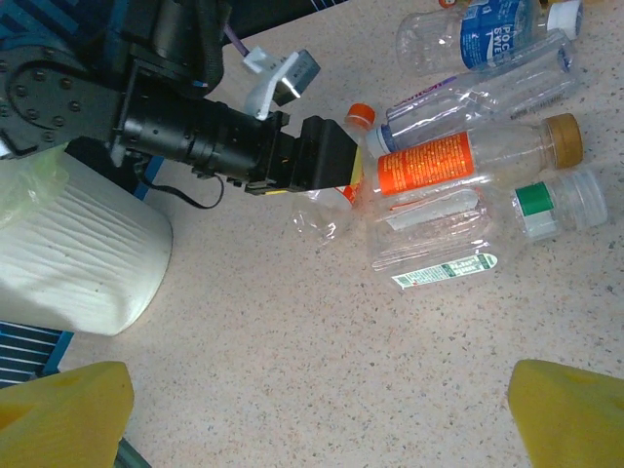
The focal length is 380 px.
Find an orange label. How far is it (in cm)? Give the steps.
Pixel: (443, 160)
Endpoints: (378, 176), (470, 153)
Size in pixels = sqrt((470 - 378)^2 + (176 - 153)^2) = 95 px
Real size: about 7.4 cm
Distance = focal length * real size / size in pixels = 380 * 7.4 / 95 = 29.6 cm
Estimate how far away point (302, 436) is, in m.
0.334
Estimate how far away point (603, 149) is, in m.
0.293
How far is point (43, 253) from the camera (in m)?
0.437
